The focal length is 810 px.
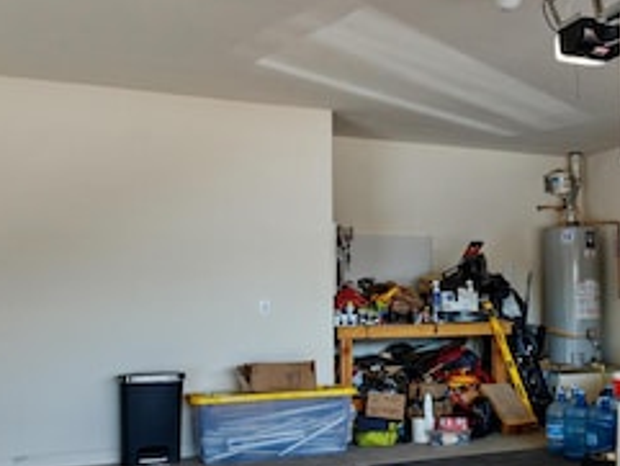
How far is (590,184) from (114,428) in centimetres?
504

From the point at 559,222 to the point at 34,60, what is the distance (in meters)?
4.89

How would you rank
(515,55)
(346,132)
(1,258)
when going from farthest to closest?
(346,132)
(1,258)
(515,55)

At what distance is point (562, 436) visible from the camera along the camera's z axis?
219 inches

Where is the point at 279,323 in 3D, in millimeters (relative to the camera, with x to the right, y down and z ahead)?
(-220, 729, 6693)

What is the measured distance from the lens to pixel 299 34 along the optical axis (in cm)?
509

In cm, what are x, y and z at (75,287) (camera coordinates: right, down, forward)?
(-160, 42, 633)

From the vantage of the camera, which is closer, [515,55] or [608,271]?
[515,55]

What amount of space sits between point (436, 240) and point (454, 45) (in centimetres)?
310

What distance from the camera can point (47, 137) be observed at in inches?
252

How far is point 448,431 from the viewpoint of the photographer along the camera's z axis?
6462 millimetres

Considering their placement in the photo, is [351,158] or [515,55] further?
[351,158]

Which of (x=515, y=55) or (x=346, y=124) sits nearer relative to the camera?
(x=515, y=55)

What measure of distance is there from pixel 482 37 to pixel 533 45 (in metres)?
0.34

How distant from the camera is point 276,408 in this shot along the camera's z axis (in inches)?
243

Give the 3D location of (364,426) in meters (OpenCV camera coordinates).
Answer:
(0.43, 1.56, 6.53)

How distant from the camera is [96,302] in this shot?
250 inches

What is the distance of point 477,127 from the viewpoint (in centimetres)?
711

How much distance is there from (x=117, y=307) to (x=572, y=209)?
14.6 feet

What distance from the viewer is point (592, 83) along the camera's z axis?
5.68m

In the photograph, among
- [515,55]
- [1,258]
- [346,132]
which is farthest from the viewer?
[346,132]

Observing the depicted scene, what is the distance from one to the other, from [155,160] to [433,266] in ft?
8.96

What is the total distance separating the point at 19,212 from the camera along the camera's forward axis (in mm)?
6311
